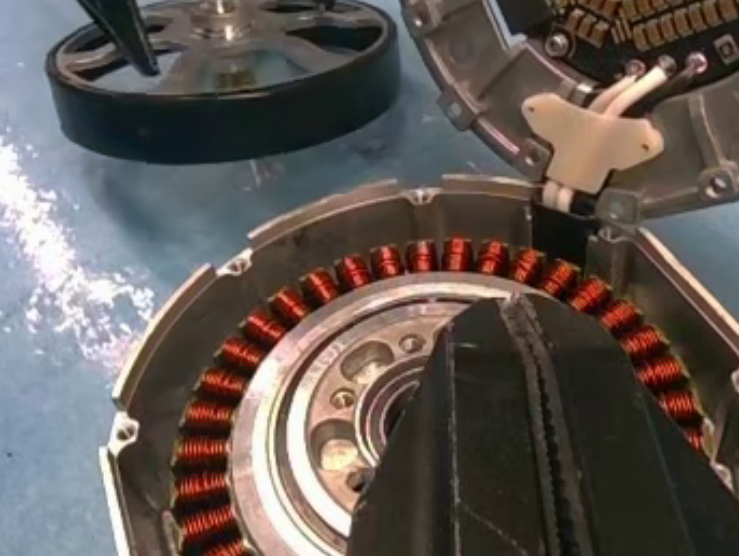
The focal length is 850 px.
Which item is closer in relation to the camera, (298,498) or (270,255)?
(298,498)

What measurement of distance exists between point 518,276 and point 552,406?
0.075m

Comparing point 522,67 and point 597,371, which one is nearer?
point 597,371

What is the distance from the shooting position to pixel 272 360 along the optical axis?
141mm

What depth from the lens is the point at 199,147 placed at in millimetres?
186

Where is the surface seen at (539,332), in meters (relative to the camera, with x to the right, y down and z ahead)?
(0.018, 0.006, 0.087)

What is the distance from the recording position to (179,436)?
0.453 feet

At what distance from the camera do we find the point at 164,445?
0.450ft

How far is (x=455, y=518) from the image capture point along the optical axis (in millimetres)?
65

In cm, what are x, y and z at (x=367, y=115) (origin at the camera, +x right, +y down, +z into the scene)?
(0.0, -3.8, 19.8)

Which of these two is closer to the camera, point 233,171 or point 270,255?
point 270,255

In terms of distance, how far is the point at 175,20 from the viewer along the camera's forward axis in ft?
0.766

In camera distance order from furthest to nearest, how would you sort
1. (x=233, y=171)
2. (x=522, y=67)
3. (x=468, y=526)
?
(x=233, y=171)
(x=522, y=67)
(x=468, y=526)

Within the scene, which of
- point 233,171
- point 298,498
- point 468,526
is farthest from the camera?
point 233,171

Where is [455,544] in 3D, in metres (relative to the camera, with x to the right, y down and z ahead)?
(0.006, 0.019, 0.063)

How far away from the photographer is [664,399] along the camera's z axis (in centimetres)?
12.9

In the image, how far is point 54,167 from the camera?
23.1 centimetres

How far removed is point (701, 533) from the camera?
2.55 inches

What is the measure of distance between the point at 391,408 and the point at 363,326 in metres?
0.016

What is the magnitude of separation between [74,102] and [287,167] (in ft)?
0.175

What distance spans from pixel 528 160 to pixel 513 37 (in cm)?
2.2

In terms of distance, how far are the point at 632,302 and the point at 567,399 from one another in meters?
0.076
